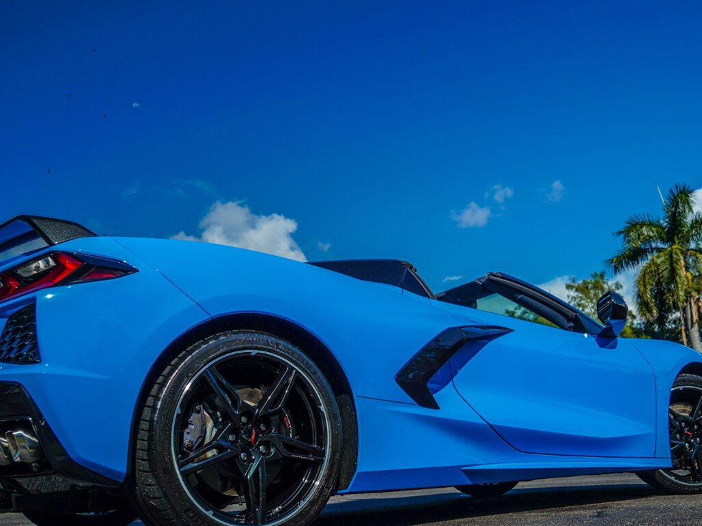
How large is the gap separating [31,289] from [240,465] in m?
0.93

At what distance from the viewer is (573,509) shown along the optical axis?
11.9 feet

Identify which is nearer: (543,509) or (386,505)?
(543,509)

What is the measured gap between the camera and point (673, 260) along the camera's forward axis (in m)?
25.6

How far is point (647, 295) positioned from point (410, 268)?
2436cm

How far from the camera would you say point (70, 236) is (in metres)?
2.67

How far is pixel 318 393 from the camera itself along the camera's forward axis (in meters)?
2.71

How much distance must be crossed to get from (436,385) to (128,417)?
1.34 meters

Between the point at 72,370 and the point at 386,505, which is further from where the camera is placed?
the point at 386,505

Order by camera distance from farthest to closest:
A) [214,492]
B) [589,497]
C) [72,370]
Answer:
[589,497] > [214,492] > [72,370]

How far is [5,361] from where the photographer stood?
7.67ft

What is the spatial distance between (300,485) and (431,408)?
0.70 meters

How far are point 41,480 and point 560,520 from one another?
79.1 inches

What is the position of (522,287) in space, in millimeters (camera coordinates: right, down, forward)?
(987, 142, 4263)

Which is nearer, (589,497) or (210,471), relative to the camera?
(210,471)

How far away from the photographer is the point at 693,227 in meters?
26.0

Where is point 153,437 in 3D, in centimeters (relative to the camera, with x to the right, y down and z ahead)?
(-64, 56, 234)

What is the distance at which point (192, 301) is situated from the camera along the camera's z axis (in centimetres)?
255

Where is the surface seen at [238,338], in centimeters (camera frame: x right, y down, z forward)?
(-40, 27, 261)

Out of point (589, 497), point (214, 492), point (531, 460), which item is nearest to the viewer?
point (214, 492)

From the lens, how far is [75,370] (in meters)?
2.30

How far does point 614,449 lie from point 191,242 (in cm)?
256

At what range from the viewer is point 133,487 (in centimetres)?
236
